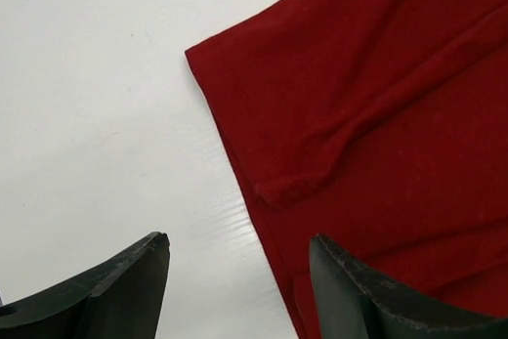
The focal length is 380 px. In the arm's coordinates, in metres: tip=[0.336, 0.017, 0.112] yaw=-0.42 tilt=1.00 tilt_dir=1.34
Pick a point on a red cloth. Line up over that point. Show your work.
Red cloth: at (386, 103)
Spot straight below the gripper: (284, 236)
Error right in the image ≈ 0.062 m
Error up in the image ≈ 0.077 m
Image right, in the arm's axes = (cos(yaw), sin(yaw)) = (cos(-0.42), sin(-0.42)) = (0.913, -0.408)
Image up, in the arm's axes = (-sin(yaw), cos(yaw)) = (0.408, 0.913)
Move = error right · image right + error up · image up = 0.062 · (0.913, -0.408) + 0.077 · (0.408, 0.913) = (0.088, 0.045) m
Goal = tip + move = (0.336, 0.017) + (0.088, 0.045) = (0.424, 0.062) m
Length of the move = √(0.088² + 0.045²) = 0.099 m
Already lined up (within 0.02 m)? 0.099 ≥ 0.02, so no
